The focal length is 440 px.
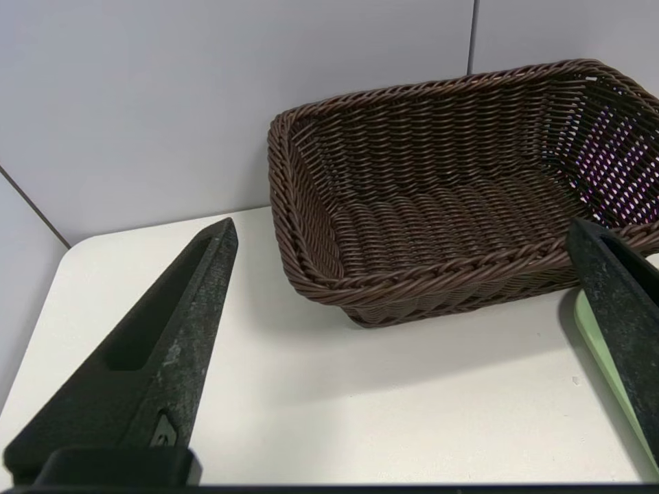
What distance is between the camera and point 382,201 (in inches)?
16.47

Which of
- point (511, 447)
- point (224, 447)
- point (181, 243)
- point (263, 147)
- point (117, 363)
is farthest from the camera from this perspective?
point (181, 243)

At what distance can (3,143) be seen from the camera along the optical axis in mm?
376

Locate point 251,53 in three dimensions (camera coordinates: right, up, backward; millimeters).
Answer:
(-59, 148, -342)

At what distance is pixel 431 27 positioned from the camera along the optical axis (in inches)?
13.32

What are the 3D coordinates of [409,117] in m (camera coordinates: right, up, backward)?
(0.069, 0.111, -0.374)

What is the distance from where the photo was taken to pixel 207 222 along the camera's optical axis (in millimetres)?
447

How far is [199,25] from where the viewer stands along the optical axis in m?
0.32

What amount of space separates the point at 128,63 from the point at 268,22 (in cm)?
10.9

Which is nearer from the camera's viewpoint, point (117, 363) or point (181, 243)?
point (117, 363)

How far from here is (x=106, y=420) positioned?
0.07 m

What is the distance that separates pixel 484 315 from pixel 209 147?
0.27 metres

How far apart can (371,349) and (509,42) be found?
273 mm

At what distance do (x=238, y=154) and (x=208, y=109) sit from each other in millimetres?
49

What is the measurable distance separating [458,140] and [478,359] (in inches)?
7.70

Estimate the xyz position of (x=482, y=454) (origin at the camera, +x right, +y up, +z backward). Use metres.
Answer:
(0.097, -0.131, -0.272)

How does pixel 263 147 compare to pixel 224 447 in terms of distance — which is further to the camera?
pixel 263 147

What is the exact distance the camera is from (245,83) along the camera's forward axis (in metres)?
0.36

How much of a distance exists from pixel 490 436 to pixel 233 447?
0.17m

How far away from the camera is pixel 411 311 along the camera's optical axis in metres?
0.32

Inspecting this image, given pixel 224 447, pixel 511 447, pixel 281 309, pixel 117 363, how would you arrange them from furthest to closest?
pixel 281 309
pixel 224 447
pixel 511 447
pixel 117 363

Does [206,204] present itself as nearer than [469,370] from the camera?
No

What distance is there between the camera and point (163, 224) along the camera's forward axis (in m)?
0.46
